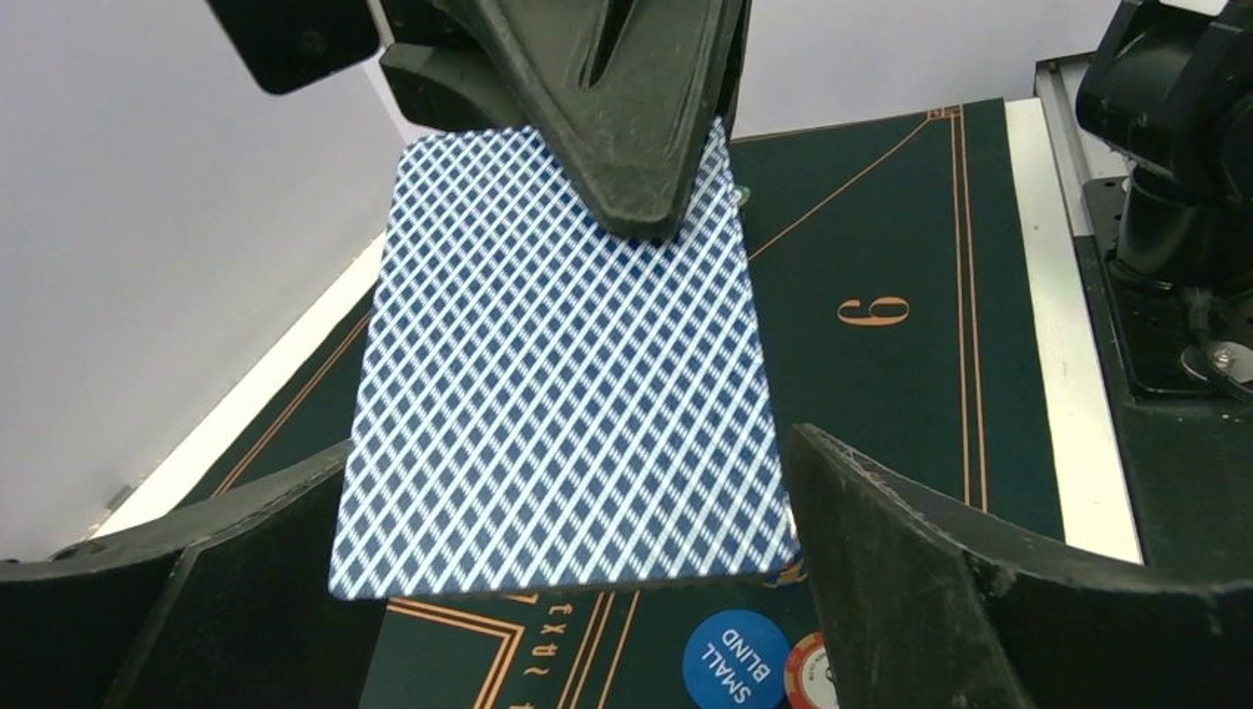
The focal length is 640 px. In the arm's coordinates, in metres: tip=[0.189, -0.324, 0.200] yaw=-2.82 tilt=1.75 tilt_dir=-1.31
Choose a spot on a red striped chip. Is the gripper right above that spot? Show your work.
Red striped chip: pixel (807, 671)
Going straight down, the gripper lands at: (600, 435)
Offset right in the picture ≈ 0.030 m
Offset up in the picture ≈ 0.015 m, ignoring height (the point only appears below the landing spot because of the viewpoint)
Picture right, in the arm's axes = (cos(yaw), sin(yaw)) = (cos(-2.82), sin(-2.82)) = (-0.949, -0.316)
Picture up, in the arm's axes = (-sin(yaw), cos(yaw)) = (0.316, -0.949)
Move = offset right × picture right + offset up × picture up = 0.030 × (-0.949, -0.316) + 0.015 × (0.316, -0.949) = (-0.024, -0.024) m
Goal = tip + move = (0.189, -0.324) + (-0.024, -0.024) = (0.165, -0.348) m
Length of the move = √((-0.024)² + (-0.024)²) = 0.034 m
Lined up (within 0.02 m)? 0.034 ≥ 0.02, so no
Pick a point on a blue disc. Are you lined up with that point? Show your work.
Blue disc: pixel (738, 650)
Going straight down, the gripper lands at: (600, 435)
Offset right in the picture ≈ 0.002 m
Offset up in the picture ≈ 0.033 m, ignoring height (the point only appears below the landing spot because of the viewpoint)
Picture right, in the arm's axes = (cos(yaw), sin(yaw)) = (cos(-2.82), sin(-2.82)) = (-0.949, -0.316)
Picture up, in the arm's axes = (-sin(yaw), cos(yaw)) = (0.316, -0.949)
Move = offset right × picture right + offset up × picture up = 0.002 × (-0.949, -0.316) + 0.033 × (0.316, -0.949) = (0.009, -0.032) m
Goal = tip + move = (0.189, -0.324) + (0.009, -0.032) = (0.198, -0.356) m
Length of the move = √(0.009² + (-0.032)²) = 0.033 m
Lined up (within 0.02 m)? 0.033 ≥ 0.02, so no
